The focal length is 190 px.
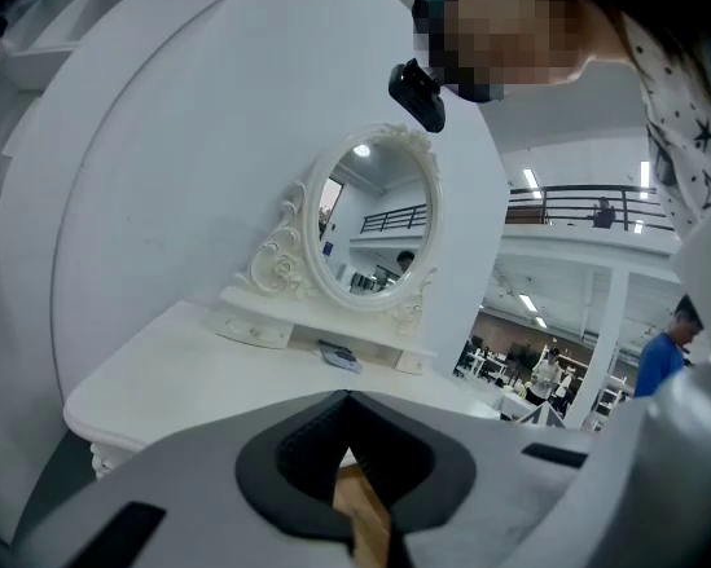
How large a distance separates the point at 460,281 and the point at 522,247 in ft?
8.568

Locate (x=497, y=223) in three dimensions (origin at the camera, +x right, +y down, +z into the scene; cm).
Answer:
(91.0, -39.9, 108.5)

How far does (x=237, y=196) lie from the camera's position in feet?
1.520

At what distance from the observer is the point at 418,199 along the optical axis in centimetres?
73.9

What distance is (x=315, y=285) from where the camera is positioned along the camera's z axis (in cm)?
56.6

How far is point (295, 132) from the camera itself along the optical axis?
49.6 cm

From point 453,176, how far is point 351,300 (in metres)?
0.738

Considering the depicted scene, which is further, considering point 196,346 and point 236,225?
point 236,225

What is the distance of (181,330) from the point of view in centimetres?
31.0

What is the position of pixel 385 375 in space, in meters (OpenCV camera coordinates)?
(0.091, 0.274, 0.545)

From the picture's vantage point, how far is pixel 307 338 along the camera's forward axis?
573mm

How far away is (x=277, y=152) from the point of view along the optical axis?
48.7 centimetres

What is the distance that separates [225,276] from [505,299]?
6182 millimetres

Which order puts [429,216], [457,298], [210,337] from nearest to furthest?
[210,337]
[429,216]
[457,298]

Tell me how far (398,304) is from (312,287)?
0.331 meters

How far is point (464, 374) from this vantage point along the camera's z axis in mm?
5089

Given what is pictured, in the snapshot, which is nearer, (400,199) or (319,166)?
(319,166)

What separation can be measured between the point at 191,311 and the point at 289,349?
0.904ft

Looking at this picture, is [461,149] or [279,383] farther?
[461,149]

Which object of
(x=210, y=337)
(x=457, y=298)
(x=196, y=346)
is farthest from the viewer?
(x=457, y=298)

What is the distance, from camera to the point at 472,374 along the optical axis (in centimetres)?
505.3

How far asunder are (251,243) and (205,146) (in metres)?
0.312

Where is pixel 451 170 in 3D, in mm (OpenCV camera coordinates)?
(433, -519, 779)
